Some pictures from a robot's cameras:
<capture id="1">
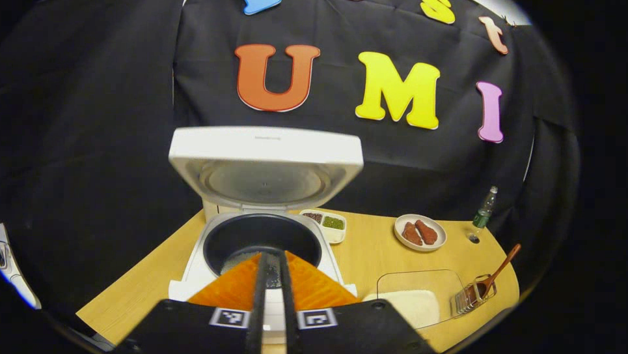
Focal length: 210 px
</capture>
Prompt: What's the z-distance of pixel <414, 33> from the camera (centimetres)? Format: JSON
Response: {"result_cm": 59.3}

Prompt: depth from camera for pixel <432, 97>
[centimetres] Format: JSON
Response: {"result_cm": 70.1}

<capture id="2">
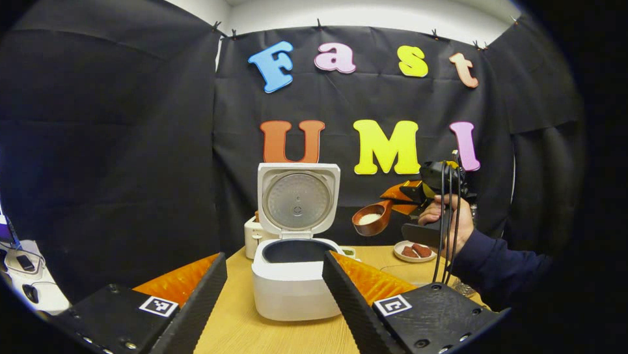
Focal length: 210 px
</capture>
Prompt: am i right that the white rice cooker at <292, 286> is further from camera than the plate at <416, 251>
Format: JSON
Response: {"result": false}

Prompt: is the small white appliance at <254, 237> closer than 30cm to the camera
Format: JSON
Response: {"result": false}

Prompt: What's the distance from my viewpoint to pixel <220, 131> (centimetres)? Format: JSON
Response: {"result_cm": 98.6}

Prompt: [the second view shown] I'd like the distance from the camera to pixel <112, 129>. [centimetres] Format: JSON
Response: {"result_cm": 47.7}

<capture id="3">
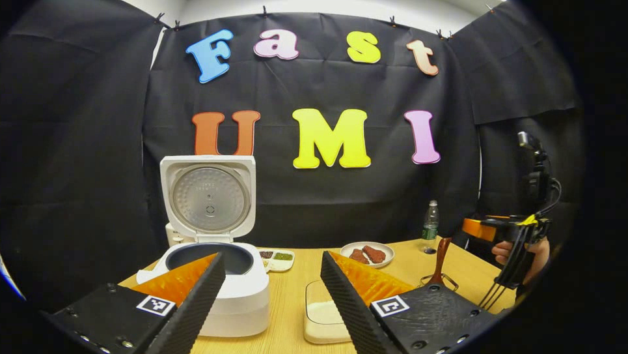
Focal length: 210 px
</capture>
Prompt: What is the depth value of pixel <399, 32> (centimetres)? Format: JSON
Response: {"result_cm": 99.8}

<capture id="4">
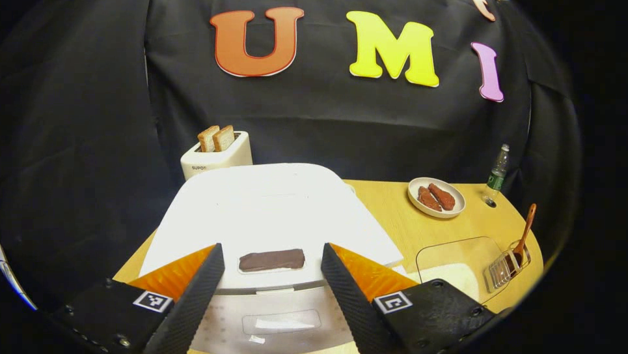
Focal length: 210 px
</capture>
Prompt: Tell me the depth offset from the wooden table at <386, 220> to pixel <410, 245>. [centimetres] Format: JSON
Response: {"result_cm": -7.6}

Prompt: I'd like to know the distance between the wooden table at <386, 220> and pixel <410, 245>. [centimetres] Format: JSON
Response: {"result_cm": 9.7}

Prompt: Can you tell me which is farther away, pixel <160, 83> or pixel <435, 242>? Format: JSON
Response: {"result": "pixel <160, 83>"}

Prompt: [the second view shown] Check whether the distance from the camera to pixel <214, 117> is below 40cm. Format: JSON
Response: {"result": false}

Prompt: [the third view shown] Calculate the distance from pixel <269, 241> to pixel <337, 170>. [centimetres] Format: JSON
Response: {"result_cm": 51.1}

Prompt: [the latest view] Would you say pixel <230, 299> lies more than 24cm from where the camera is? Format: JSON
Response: {"result": false}

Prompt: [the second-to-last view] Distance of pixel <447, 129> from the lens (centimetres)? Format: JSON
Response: {"result_cm": 105.0}

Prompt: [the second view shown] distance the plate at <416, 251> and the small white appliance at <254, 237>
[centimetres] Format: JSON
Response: {"result_cm": 66.9}

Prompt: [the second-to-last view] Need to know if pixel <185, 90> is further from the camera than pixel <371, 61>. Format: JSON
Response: {"result": false}

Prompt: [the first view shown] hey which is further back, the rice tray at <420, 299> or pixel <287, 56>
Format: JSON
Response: {"result": "pixel <287, 56>"}

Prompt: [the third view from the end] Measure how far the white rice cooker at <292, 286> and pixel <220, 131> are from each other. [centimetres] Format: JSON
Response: {"result_cm": 94.4}

